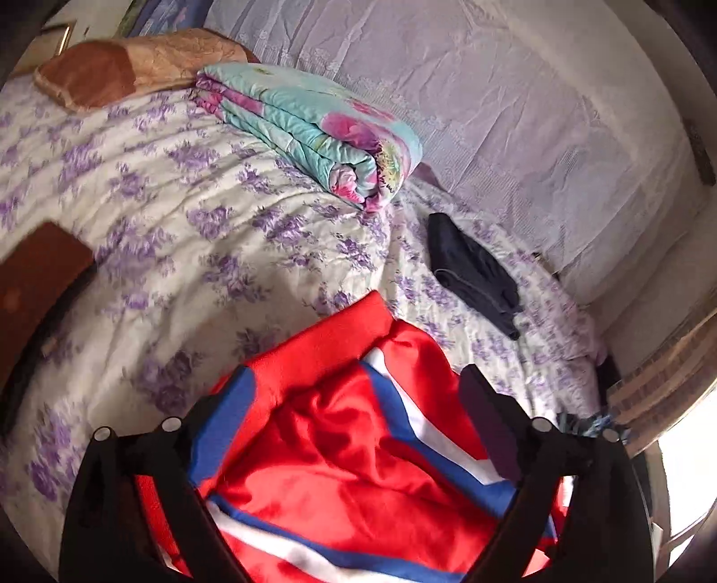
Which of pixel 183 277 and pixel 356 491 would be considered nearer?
pixel 356 491

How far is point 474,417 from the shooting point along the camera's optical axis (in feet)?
0.280

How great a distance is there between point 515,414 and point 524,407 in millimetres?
413

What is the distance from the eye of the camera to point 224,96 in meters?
0.354

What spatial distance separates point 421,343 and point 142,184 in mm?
299

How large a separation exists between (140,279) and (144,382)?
3.12 inches

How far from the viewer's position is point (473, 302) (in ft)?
1.576

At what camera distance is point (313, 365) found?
16.0 cm

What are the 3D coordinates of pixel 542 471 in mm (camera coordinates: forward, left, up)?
(46, -46, -44)

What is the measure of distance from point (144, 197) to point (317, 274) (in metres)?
0.193

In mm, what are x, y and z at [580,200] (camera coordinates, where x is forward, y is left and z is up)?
(596, -688, 288)

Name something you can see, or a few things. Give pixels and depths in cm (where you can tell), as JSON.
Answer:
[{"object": "folded floral quilt", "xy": [313, 130], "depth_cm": 37.6}, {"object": "brown pillow", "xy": [111, 71]}]

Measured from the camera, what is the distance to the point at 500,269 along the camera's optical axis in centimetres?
58.4

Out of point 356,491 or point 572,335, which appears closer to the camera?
point 356,491

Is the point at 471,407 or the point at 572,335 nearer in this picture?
the point at 471,407

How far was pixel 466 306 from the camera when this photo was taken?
475 millimetres

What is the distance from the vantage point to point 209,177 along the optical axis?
0.855 feet

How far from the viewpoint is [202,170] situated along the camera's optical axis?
262 mm
